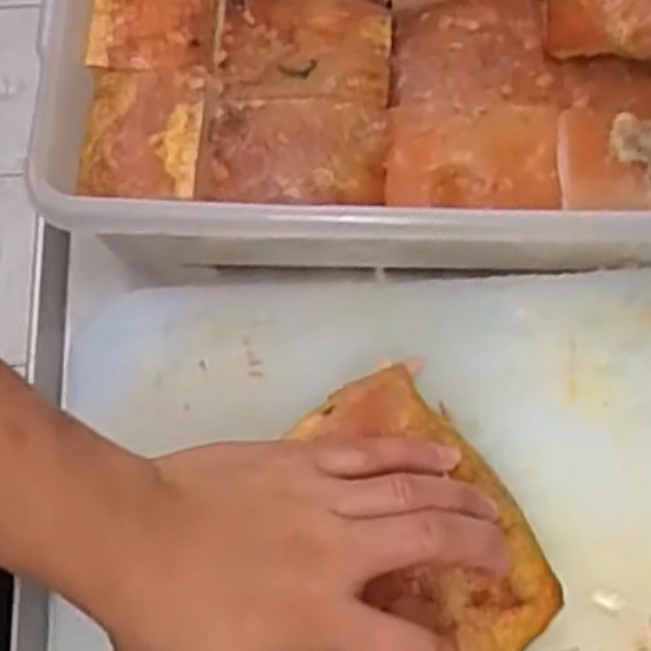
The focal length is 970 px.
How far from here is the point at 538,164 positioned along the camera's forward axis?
477mm

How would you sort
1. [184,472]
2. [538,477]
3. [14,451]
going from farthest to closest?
[538,477]
[184,472]
[14,451]

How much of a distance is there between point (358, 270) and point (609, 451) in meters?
0.16

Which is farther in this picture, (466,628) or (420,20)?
(420,20)

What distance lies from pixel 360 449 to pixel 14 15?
1.35m

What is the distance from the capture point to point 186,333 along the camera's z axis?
1.580 feet

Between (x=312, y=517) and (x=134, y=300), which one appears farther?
(x=134, y=300)

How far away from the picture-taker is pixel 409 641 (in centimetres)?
34.7

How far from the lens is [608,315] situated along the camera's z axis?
1.557ft

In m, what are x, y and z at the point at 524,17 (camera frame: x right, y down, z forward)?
(0.105, -0.162, 0.500)

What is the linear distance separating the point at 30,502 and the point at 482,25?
330mm

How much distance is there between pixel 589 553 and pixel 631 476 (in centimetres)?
4.1

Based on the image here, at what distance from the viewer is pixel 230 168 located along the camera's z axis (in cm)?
47.7

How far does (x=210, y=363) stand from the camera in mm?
477

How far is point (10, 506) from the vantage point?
13.00 inches

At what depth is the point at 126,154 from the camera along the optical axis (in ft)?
1.50

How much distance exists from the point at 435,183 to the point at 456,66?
69 millimetres

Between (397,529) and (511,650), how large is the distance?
7.7cm

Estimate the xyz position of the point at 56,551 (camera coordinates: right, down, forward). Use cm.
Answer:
(-9.3, 7.8, 34.0)

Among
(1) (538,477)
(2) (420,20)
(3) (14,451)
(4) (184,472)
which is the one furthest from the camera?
(2) (420,20)

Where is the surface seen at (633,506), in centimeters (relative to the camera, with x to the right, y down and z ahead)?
(14.4, 8.4, 45.0)

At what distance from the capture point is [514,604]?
1.302 ft

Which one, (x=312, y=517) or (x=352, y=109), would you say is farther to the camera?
(x=352, y=109)
